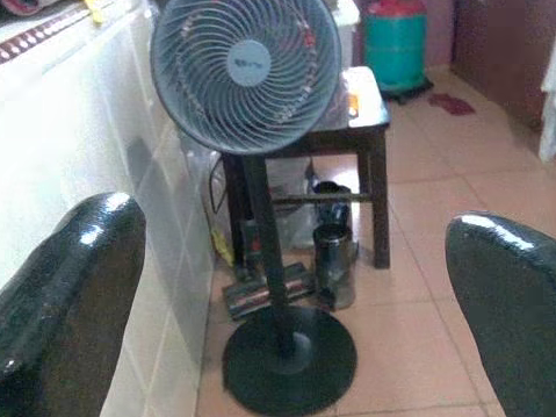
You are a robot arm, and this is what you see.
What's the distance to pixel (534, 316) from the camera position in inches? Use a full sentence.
In this image, the depth of pixel (534, 316) is roughly 2.9 inches.
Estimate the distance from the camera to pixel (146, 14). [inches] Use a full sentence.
As far as I can tell, pixel (146, 14) is 34.2 inches from the camera.
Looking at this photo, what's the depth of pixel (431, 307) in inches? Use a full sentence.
Pixel (431, 307) sits 44.0 inches from the camera.
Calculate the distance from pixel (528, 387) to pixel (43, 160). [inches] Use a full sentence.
Between pixel (528, 387) and pixel (43, 160), the distance is 18.5 inches.
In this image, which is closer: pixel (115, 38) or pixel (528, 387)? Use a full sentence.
Weighing pixel (115, 38) against pixel (528, 387) for camera distance, the nearer is pixel (528, 387).
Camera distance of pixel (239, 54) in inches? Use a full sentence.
Along the camera's viewing axis, pixel (239, 54) is 23.8 inches out.
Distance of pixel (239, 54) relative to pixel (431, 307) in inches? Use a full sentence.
A straight line from pixel (431, 307) to pixel (239, 54) would be 30.8 inches long.
